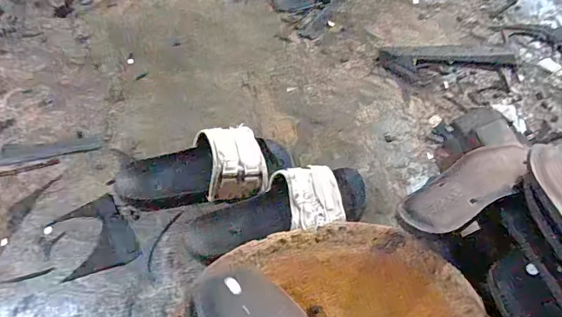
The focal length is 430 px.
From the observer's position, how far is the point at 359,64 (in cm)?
81.7

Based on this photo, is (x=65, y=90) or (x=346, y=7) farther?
(x=346, y=7)

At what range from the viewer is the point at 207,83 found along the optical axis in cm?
76.6

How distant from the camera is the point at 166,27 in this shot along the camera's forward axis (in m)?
0.872

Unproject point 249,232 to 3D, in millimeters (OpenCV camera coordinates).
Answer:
(-44, 103, 606)

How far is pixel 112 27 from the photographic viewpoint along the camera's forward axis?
886 millimetres

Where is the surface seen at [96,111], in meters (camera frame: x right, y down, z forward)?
(-0.325, -0.083, 0.775)

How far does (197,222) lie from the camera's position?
61.5 cm

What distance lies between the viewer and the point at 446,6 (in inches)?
34.36

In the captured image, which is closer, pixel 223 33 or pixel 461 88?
pixel 461 88

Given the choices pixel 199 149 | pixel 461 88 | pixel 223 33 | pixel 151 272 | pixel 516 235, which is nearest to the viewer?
pixel 516 235

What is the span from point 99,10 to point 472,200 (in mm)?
823

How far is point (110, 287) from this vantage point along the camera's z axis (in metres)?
0.583

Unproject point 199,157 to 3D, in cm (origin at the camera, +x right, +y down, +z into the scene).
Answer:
(-12.4, -0.1, 66.8)

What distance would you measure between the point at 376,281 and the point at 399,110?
1.159ft

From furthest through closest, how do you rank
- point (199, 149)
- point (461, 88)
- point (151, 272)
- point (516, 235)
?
point (461, 88), point (199, 149), point (151, 272), point (516, 235)

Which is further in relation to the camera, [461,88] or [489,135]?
[461,88]

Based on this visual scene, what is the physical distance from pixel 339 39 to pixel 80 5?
553mm

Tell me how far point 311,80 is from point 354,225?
0.359 m

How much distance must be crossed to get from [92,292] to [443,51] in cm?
71.1

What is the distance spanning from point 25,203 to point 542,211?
698 mm

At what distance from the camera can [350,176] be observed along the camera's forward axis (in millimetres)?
609

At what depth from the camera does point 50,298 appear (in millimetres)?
578
